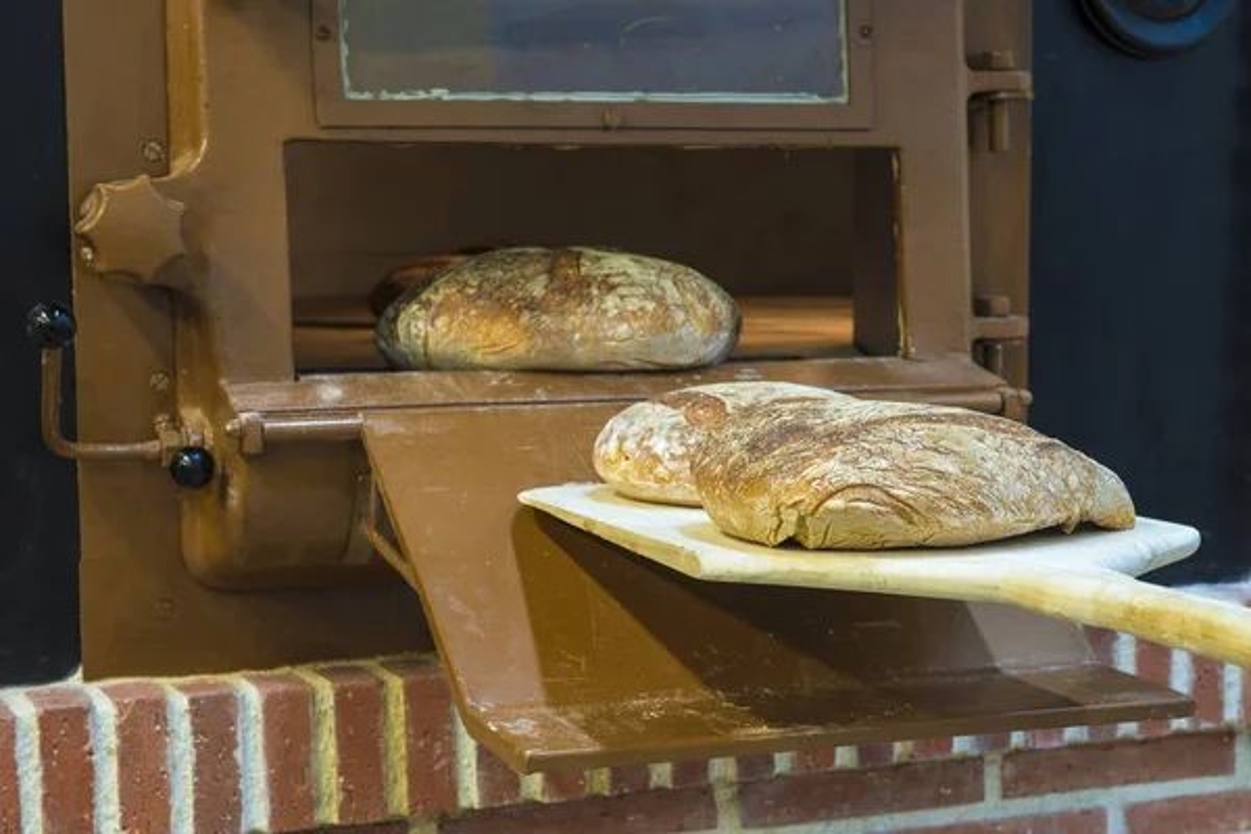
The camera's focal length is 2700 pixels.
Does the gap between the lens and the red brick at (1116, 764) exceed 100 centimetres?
yes

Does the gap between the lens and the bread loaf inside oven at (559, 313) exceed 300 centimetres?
no

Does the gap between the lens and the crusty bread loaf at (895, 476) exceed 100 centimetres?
yes

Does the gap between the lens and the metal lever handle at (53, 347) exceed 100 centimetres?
yes

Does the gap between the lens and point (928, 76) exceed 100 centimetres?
yes

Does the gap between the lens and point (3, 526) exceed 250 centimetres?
no

